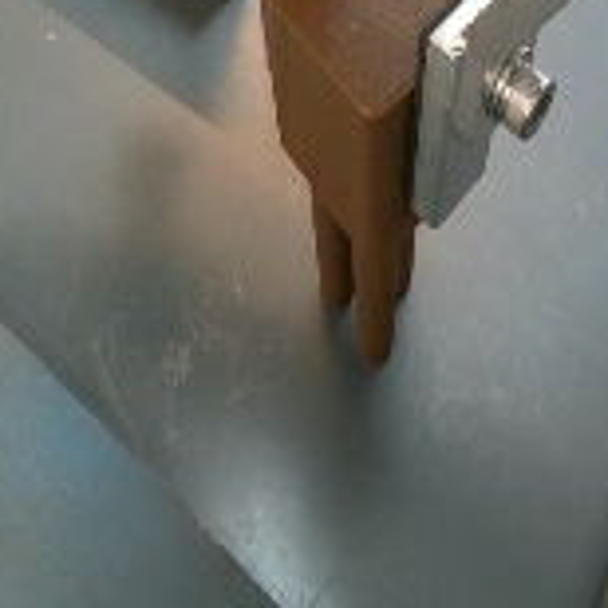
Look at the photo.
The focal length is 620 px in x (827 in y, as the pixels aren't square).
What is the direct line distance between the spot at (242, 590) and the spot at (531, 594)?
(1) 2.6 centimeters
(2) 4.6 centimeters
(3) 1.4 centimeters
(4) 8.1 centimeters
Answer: 4
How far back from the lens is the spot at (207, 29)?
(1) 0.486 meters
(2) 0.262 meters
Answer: 2
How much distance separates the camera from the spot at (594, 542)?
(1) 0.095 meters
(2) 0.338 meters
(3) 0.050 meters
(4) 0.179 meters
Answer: 4
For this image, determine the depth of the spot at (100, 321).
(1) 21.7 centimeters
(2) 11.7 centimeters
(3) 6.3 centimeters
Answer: 1
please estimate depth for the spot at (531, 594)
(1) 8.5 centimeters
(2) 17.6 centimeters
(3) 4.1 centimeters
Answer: 2
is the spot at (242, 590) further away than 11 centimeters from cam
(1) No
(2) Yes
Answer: 2
